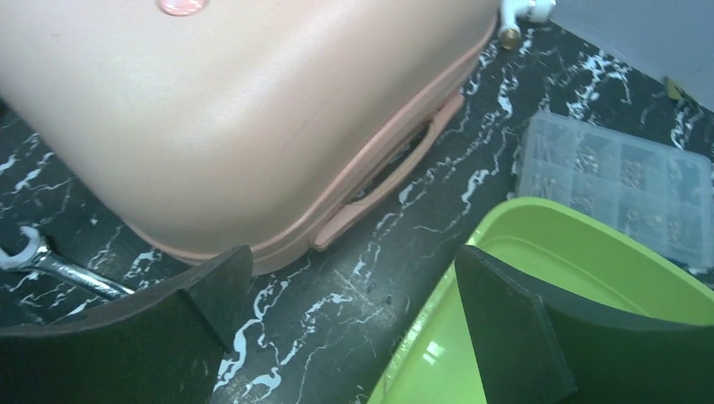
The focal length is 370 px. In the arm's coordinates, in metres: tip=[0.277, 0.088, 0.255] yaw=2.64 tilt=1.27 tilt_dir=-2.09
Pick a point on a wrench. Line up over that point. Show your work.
Wrench: pixel (35, 258)
Going straight down, the gripper lands at: (341, 316)
Error right in the image ≈ -0.314 m
Error up in the image ≈ 0.056 m
Image right, in the arm's axes = (cos(yaw), sin(yaw)) = (cos(2.64), sin(2.64)) = (-0.877, 0.481)
Image up, in the arm's axes = (-sin(yaw), cos(yaw)) = (-0.481, -0.877)
Move = error right × image right + error up × image up = -0.314 × (-0.877, 0.481) + 0.056 × (-0.481, -0.877) = (0.248, -0.200) m
New position = tip + move = (0.277, 0.088) + (0.248, -0.200) = (0.525, -0.112) m
Length of the move = √(0.248² + (-0.200)²) = 0.319 m
Lined up already (within 0.02 m)? 0.319 ≥ 0.02, so no
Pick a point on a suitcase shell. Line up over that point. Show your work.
Suitcase shell: pixel (224, 115)
Going straight down, the gripper lands at: (341, 316)
Error right in the image ≈ -0.064 m
Error up in the image ≈ 0.075 m
Image right, in the arm's axes = (cos(yaw), sin(yaw)) = (cos(2.64), sin(2.64)) = (-0.877, 0.481)
Image up, in the arm's axes = (-sin(yaw), cos(yaw)) = (-0.481, -0.877)
Move = error right × image right + error up × image up = -0.064 × (-0.877, 0.481) + 0.075 × (-0.481, -0.877) = (0.020, -0.097) m
New position = tip + move = (0.277, 0.088) + (0.020, -0.097) = (0.297, -0.009) m
Length of the move = √(0.020² + (-0.097)²) = 0.099 m
Lined up already (within 0.02 m)? 0.099 ≥ 0.02, so no
